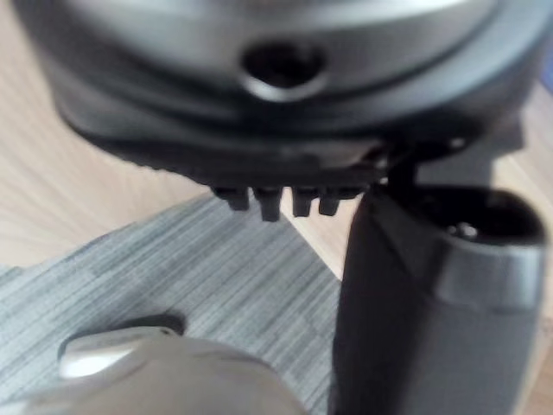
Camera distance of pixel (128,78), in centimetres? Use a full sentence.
Along the camera's viewing axis, pixel (128,78) is 4.3 centimetres out.
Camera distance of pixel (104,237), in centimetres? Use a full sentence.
Along the camera's viewing axis, pixel (104,237) is 51.0 centimetres out.
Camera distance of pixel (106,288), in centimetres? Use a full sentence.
Along the camera's viewing axis, pixel (106,288) is 49.2 centimetres out.
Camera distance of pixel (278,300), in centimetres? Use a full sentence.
Along the camera's viewing axis, pixel (278,300) is 58.2 centimetres out.
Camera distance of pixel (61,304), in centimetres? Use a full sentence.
Along the camera's viewing axis, pixel (61,304) is 46.6 centimetres out.
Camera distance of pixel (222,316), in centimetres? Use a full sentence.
Along the camera's viewing axis, pixel (222,316) is 54.0 centimetres out.
